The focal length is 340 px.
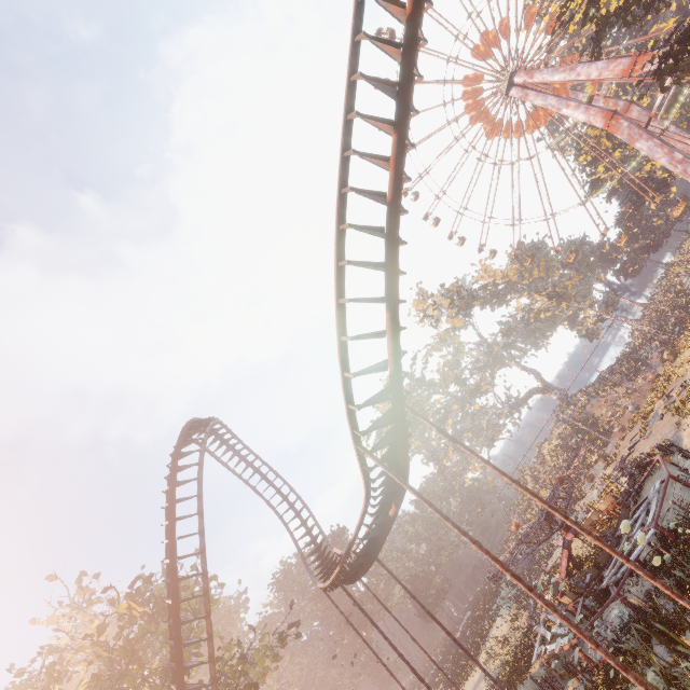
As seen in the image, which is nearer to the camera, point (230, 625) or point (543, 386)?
point (543, 386)

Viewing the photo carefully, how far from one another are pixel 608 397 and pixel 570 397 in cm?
842

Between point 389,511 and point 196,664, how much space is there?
11.6m

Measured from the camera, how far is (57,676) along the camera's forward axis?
52.5 feet

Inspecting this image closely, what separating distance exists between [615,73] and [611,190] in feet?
75.2

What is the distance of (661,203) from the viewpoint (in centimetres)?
5028

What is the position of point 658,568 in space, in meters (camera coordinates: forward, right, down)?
(13.83, 12.55, 8.97)

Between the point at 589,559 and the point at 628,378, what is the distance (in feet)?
108

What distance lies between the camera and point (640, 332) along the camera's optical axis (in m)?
59.8

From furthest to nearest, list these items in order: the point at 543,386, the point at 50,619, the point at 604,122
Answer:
the point at 543,386
the point at 604,122
the point at 50,619

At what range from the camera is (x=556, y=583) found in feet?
66.2

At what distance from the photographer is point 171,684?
16.1 m

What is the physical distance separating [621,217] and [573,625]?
215ft

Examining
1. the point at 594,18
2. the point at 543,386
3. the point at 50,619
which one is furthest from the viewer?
the point at 543,386

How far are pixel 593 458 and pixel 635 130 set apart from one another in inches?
1317

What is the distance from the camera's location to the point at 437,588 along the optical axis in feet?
175

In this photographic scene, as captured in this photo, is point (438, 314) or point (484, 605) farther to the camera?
point (438, 314)

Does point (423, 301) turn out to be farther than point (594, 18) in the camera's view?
Yes

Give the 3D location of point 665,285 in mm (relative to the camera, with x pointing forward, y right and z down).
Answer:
(58625, 54503, -10168)

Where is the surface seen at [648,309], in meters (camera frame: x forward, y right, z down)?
(63.28, 55.67, -6.43)

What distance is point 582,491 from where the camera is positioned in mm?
35250

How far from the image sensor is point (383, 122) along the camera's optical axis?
28.8ft

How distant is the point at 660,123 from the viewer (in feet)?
118
